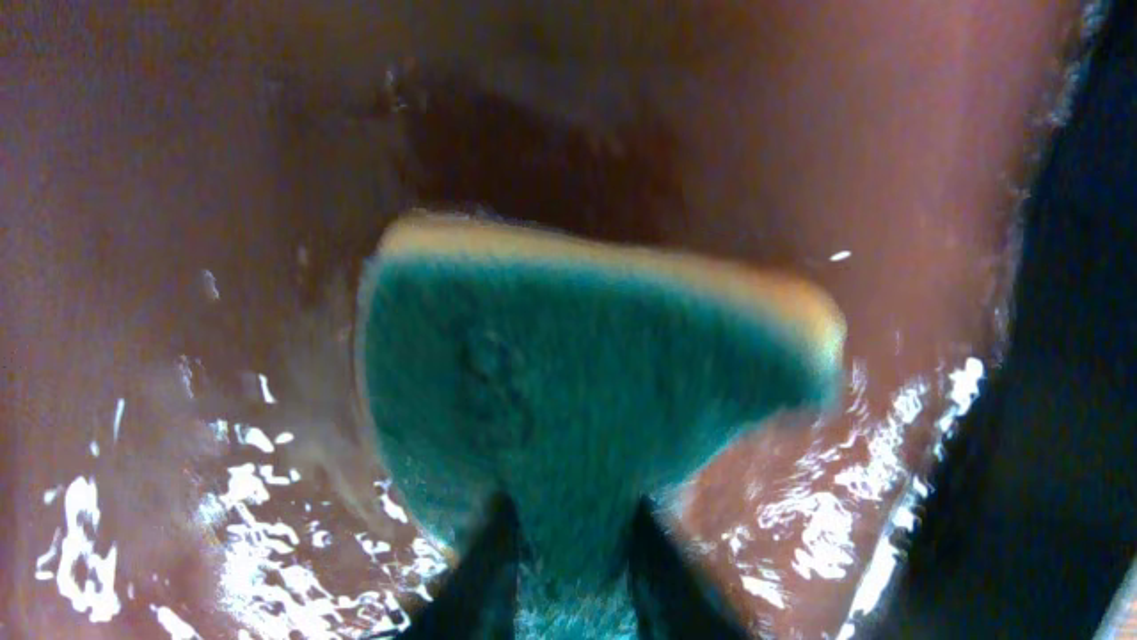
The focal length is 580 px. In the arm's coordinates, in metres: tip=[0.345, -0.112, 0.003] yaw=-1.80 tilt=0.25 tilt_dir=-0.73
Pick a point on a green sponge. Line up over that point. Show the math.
Green sponge: at (587, 372)
Going straight down, the gripper lands at: (567, 525)
Error right in the image ≈ 0.001 m
Error up in the image ≈ 0.029 m
Image right, in the arm's axes = (cos(yaw), sin(yaw)) = (cos(-1.80), sin(-1.80)) = (-0.227, -0.974)
Image up, in the arm's axes = (-sin(yaw), cos(yaw)) = (0.974, -0.227)
Move = error right * image right + error up * image up = 0.001 * (-0.227, -0.974) + 0.029 * (0.974, -0.227) = (0.028, -0.008) m
Target = tip + move = (0.345, -0.112) + (0.028, -0.008) = (0.373, -0.120) m
Distance to move = sqrt(0.028^2 + (-0.008)^2) = 0.029 m
Lined up before moving (within 0.02 m)? 0.029 >= 0.02, so no
